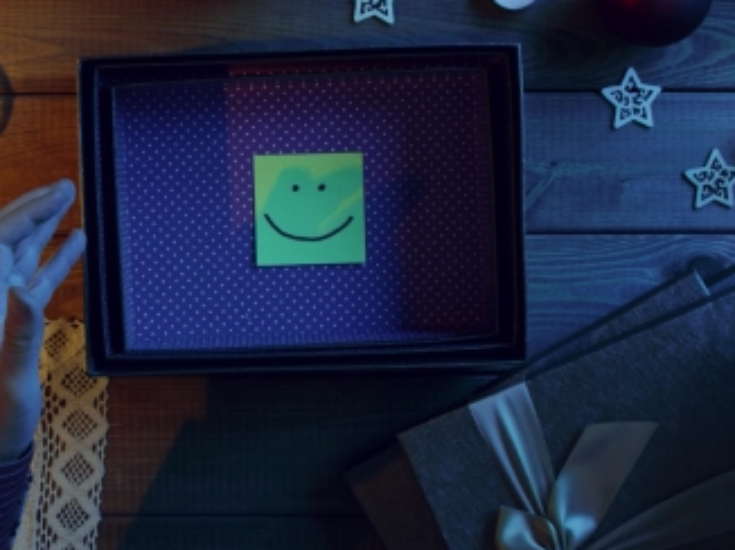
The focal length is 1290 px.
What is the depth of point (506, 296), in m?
0.806
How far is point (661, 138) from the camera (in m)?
0.872
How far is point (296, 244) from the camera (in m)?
0.841
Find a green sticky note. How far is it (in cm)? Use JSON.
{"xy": [310, 208], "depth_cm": 84.4}
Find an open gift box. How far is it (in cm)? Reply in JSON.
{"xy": [305, 213], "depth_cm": 84.4}
